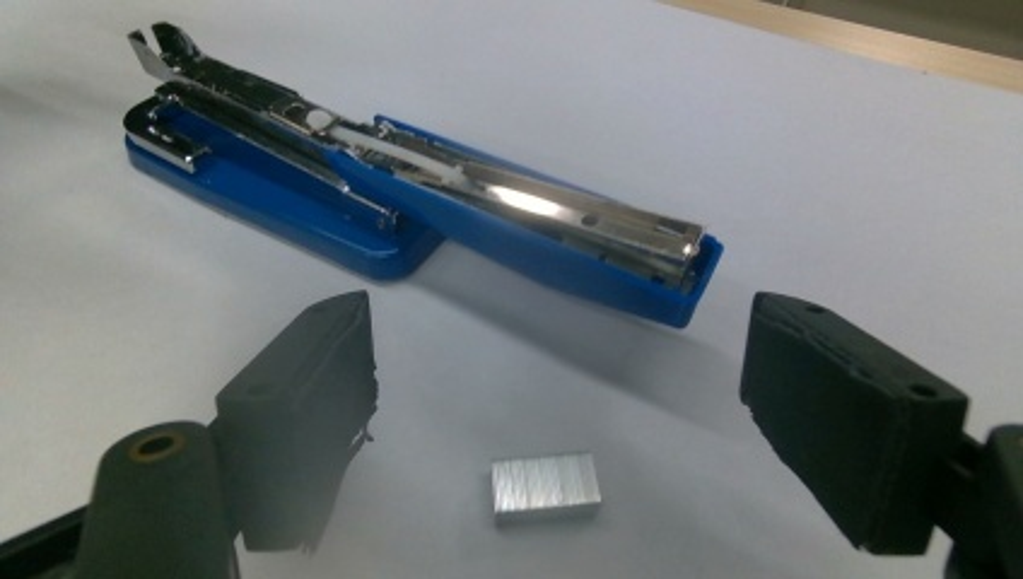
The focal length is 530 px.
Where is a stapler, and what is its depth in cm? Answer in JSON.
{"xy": [423, 182], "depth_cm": 14.7}
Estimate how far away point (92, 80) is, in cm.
23.8
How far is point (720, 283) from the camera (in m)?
0.168
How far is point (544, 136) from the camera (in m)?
0.218
